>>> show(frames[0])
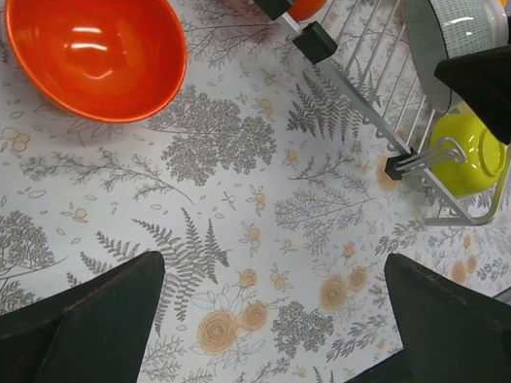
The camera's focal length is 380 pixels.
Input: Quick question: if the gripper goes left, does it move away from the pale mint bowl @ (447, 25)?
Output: Yes
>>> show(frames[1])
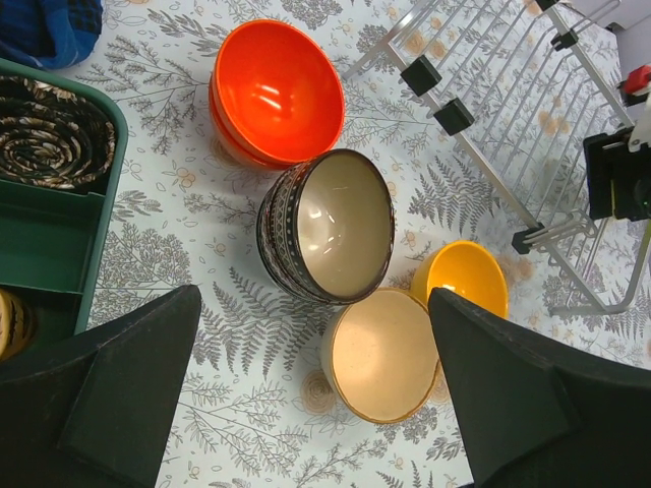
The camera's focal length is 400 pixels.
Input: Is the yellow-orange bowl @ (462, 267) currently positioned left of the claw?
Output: No
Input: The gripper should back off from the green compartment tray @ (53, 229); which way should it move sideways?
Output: Right
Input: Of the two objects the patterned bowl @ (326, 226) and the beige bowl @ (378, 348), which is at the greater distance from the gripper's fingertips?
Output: The beige bowl
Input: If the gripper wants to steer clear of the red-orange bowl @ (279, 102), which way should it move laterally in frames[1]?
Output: Right
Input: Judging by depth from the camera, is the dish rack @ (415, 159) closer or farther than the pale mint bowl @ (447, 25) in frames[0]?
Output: Farther
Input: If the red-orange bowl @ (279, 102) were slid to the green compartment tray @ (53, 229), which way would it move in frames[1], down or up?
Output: Down
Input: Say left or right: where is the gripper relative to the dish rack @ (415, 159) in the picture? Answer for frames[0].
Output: Left
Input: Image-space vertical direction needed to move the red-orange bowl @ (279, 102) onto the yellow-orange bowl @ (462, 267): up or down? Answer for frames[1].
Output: Down
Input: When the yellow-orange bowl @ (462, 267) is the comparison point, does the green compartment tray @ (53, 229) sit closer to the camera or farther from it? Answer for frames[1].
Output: Closer
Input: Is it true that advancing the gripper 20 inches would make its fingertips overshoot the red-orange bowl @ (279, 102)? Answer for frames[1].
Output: Yes
